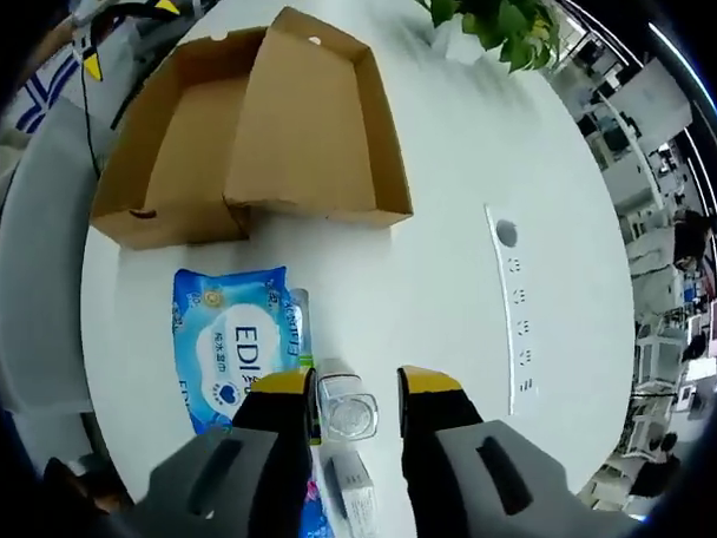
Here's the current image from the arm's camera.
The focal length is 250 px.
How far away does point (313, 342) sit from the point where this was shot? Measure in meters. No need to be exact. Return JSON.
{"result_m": 0.22}
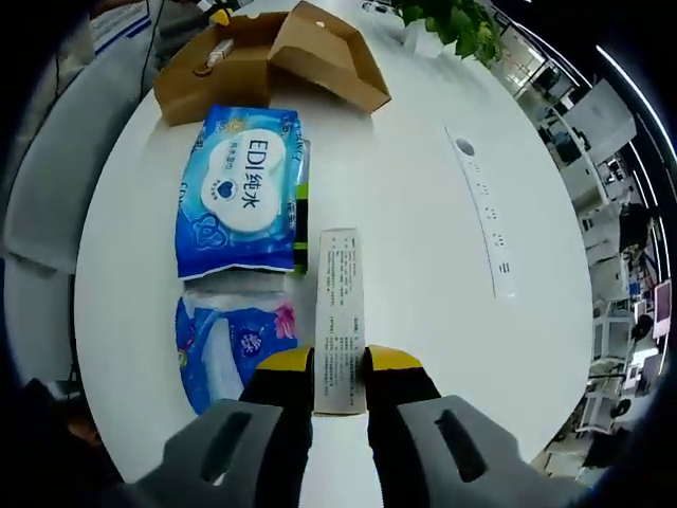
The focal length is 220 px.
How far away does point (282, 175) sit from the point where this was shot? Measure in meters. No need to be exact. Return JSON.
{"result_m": 0.19}
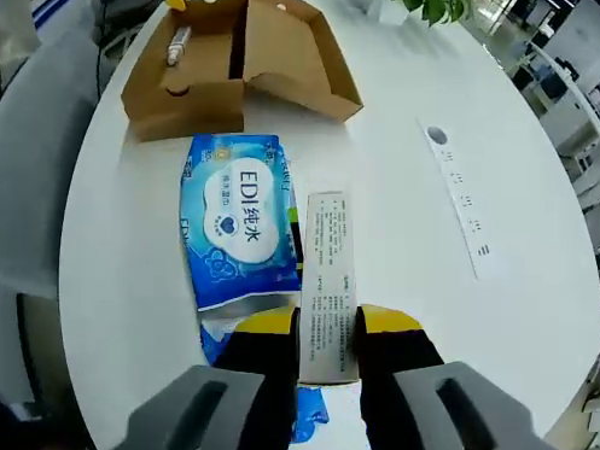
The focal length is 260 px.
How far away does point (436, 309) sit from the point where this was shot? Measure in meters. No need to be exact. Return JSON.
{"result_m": 0.27}
